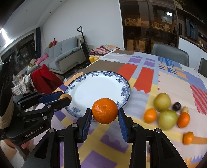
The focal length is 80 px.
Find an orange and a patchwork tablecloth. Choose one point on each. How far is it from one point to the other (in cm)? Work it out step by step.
Orange: pixel (104, 110), depth: about 10.4 cm
Patchwork tablecloth: pixel (142, 77), depth: about 28.8 cm
Difference in the image plane: about 16.6 cm
Depth difference = 28.8 - 10.4 = 18.4 cm
Straight-line distance = sqrt(difference in the image plane^2 + depth difference^2) = sqrt(16.6^2 + 18.4^2) = 24.8 cm
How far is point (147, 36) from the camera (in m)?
0.898
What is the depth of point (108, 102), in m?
0.111
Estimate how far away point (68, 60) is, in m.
1.625
